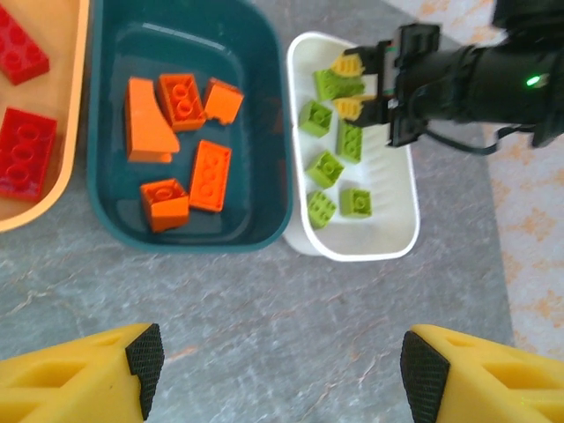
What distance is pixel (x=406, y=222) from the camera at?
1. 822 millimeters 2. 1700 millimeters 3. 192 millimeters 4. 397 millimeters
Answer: 4
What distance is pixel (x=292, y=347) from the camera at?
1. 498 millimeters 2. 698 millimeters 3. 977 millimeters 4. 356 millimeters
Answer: 4
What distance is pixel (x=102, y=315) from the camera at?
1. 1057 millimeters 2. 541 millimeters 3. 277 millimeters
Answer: 3
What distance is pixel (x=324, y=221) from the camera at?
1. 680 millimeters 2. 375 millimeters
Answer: 2
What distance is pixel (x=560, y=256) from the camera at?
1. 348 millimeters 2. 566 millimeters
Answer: 2
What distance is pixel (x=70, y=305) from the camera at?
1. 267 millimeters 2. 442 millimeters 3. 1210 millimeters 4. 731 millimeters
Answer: 1
